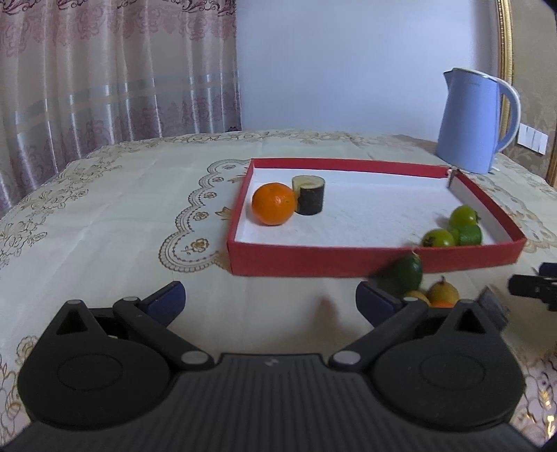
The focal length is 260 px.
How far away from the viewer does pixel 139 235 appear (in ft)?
0.831

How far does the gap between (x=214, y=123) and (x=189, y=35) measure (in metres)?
0.477

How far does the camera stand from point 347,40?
0.914 meters

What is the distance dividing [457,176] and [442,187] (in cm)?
3.1

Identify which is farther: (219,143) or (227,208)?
(219,143)

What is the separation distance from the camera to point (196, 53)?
974 mm

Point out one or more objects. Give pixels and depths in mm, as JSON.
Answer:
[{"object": "green fruit", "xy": [402, 274], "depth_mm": 167}, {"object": "dark cut stub", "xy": [308, 195], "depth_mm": 266}, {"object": "blue kettle", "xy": [473, 122], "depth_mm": 406}, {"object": "red tray", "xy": [313, 259], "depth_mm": 190}]

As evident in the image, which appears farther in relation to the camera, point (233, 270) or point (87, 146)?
point (87, 146)

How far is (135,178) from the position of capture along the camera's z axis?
1.273ft

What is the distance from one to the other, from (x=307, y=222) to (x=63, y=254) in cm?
27.6

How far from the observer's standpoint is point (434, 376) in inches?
1.77

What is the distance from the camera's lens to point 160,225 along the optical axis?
0.270 m

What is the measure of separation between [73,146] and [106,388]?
89.9 cm

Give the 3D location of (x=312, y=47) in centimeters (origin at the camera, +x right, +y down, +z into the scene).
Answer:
(18.8, -79.2, 98.8)

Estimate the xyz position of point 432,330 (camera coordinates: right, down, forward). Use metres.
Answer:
(0.062, 0.043, 0.080)

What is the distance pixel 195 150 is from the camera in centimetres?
50.2

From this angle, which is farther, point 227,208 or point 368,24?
point 368,24

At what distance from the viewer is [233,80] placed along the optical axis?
1198 millimetres
